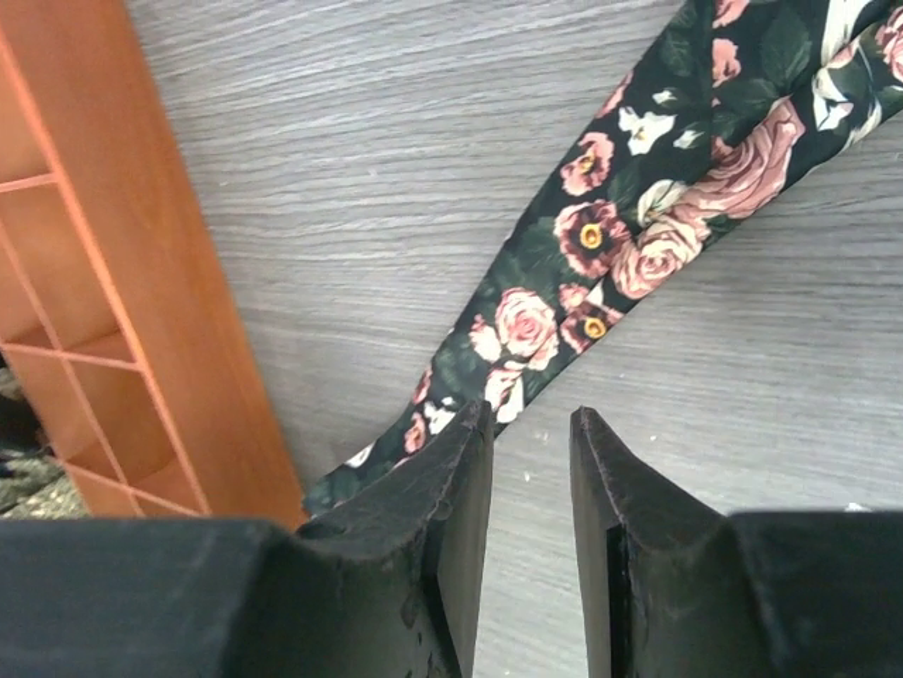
| the fabric at <771, 78> distance (gripper tips) | 3.8 inches |
